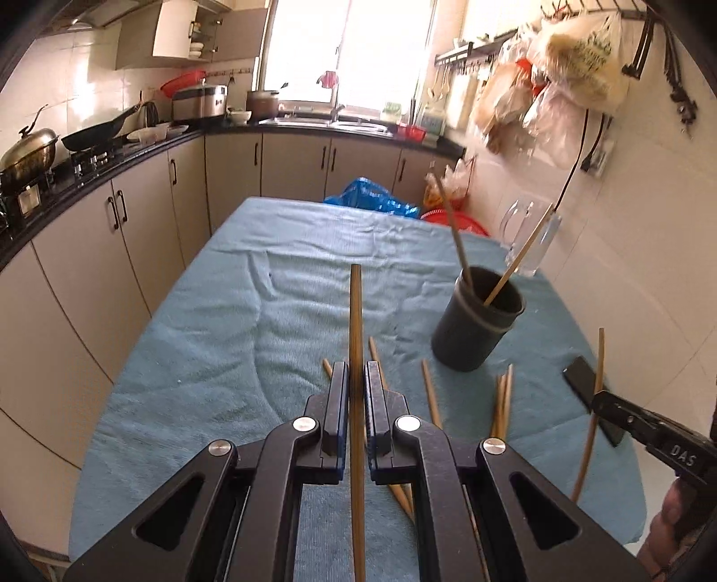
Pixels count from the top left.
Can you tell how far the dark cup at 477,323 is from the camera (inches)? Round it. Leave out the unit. 10
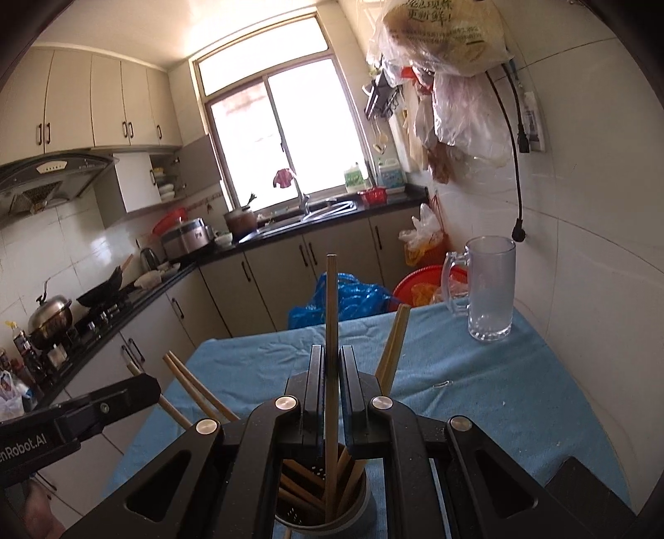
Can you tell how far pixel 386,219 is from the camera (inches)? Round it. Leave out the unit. 51
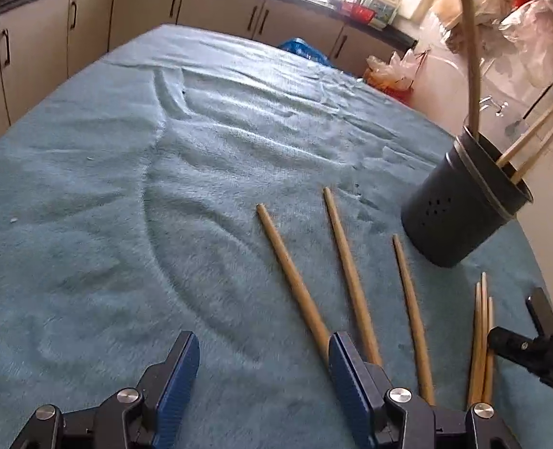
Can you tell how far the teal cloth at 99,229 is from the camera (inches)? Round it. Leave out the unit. 6
